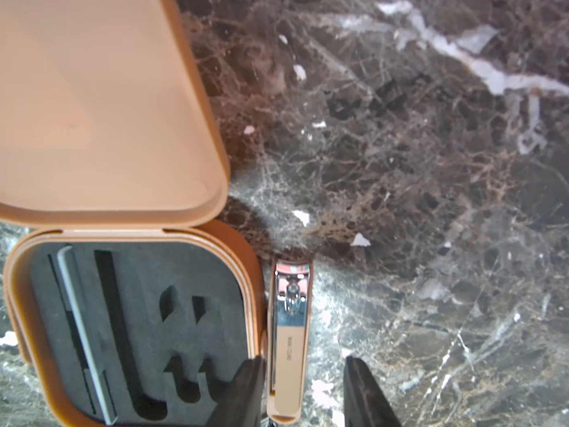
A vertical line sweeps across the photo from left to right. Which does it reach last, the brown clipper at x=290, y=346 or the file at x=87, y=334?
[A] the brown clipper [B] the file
[A] the brown clipper
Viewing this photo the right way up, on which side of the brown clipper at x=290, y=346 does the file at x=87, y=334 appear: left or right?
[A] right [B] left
[B] left
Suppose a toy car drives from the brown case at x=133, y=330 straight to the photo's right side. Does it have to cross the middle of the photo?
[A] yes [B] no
[A] yes
